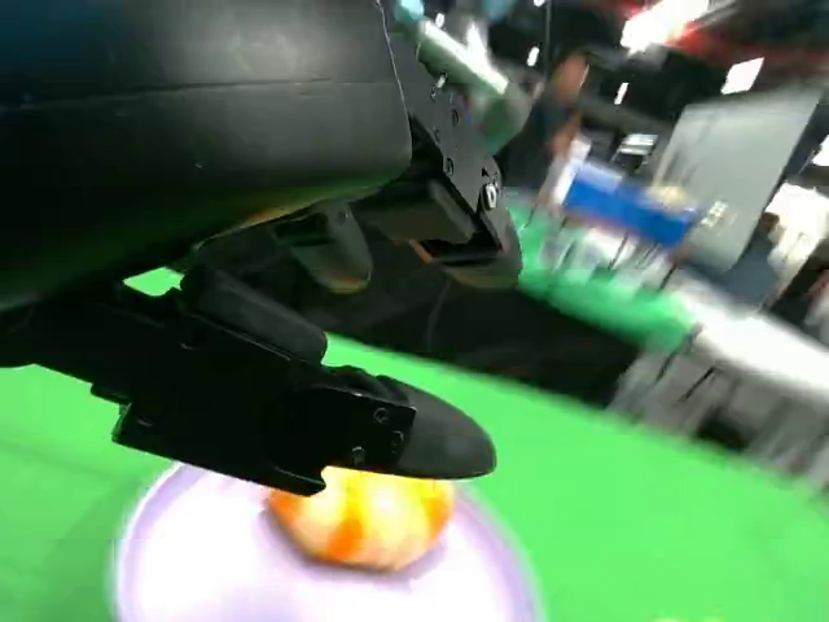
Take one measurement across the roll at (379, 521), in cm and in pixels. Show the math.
Real size ≈ 9.7 cm
Edge pixels: (267, 508), (444, 530)
Apparent size = √((444 - 267)² + (530 - 508)²) = 178 px
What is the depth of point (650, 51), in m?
3.615
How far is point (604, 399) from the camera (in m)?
0.966
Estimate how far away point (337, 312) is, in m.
0.861
